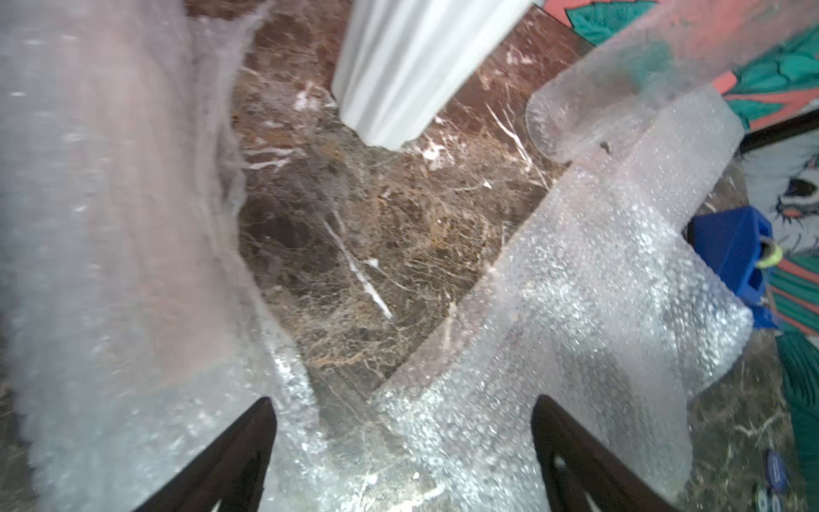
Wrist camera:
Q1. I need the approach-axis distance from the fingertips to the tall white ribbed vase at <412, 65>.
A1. Approximately 122 millimeters.

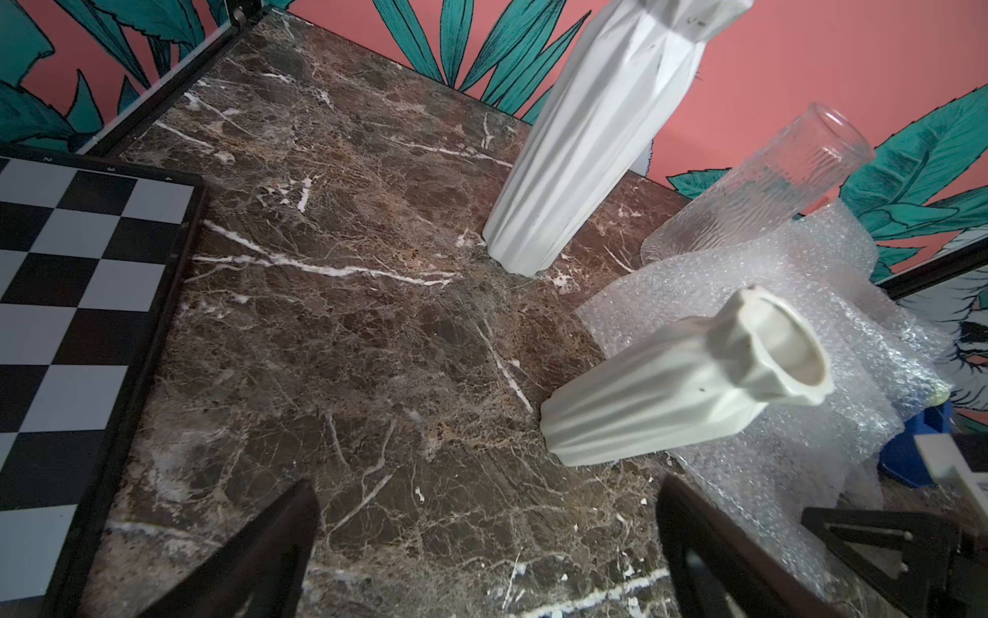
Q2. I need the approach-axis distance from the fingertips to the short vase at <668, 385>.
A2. Approximately 75 millimeters.

